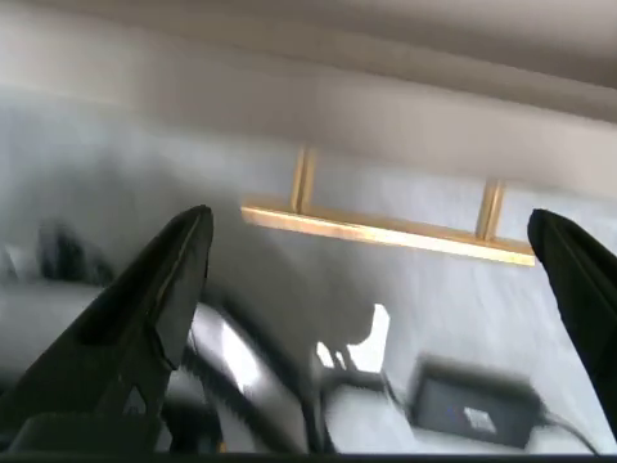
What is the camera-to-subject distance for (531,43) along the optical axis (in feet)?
0.841

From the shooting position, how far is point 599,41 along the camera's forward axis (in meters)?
0.254

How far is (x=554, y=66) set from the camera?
0.850 ft

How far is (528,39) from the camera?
256mm

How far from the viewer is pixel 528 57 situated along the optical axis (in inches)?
10.16

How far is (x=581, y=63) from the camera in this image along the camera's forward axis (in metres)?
0.257

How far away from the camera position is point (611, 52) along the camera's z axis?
0.254 m
